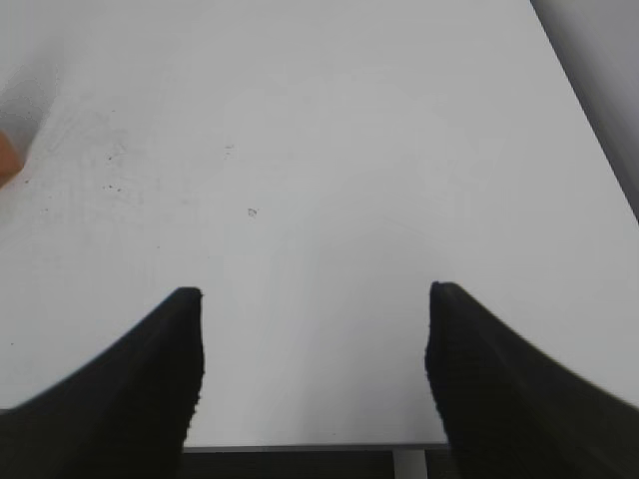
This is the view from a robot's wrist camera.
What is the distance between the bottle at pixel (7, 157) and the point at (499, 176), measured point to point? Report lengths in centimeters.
43.4 centimetres
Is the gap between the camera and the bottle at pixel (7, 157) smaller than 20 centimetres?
nope
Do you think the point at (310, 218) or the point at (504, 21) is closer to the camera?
the point at (310, 218)
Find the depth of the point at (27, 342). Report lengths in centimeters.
35.1 centimetres
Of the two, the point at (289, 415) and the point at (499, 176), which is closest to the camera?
the point at (289, 415)
